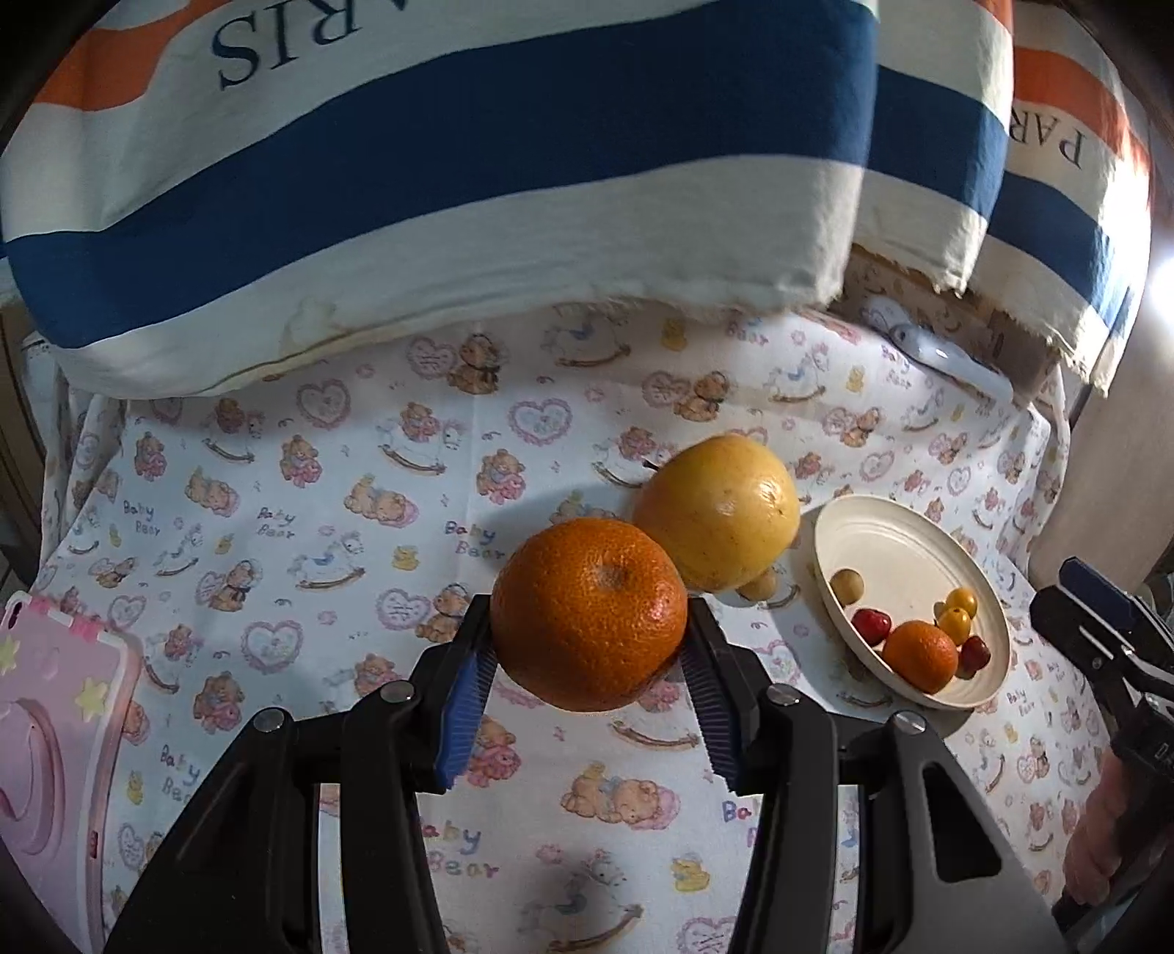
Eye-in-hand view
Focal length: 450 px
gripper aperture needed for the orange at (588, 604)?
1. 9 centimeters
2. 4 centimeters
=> 2
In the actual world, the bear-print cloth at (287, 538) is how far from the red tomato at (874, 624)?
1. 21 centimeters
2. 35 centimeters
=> 2
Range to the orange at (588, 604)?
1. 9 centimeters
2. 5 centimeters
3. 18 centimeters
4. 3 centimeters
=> 1
